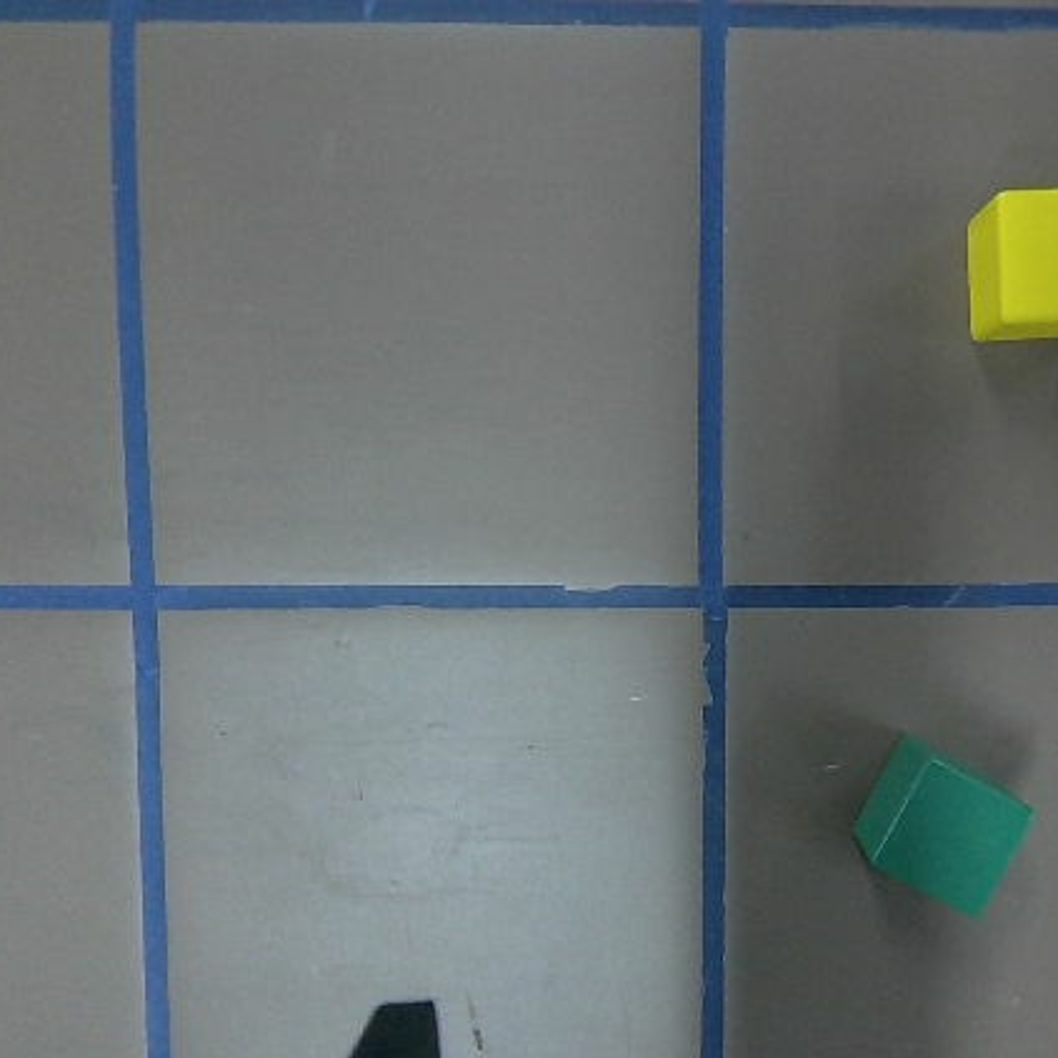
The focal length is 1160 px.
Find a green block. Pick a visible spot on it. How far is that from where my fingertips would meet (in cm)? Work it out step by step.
Where the fingertips would meet: at (784, 1020), depth ~ 16.0 cm
Green block: at (941, 826), depth ~ 45.3 cm
Ahead = object depth - fingertip depth = 45.3 - 16.0 = 29.3 cm
Right of the fingertips ~ 8.4 cm
Down from the fingertips ~ 2.9 cm
Distance = sqrt(ahead**2 + right**2 + down**2) = sqrt(29.3**2 + 8.4**2 + 2.9**2) = 30.6 cm
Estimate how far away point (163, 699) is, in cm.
49.2
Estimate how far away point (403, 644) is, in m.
0.492
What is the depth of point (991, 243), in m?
0.450
